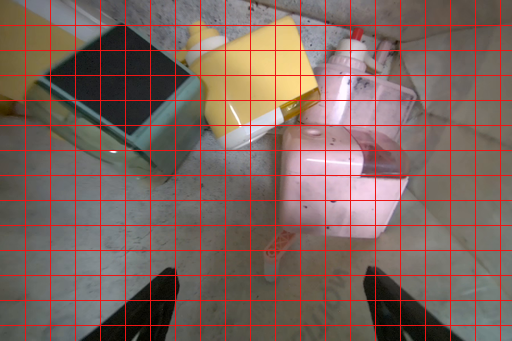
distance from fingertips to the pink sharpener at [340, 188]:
0.062 m.
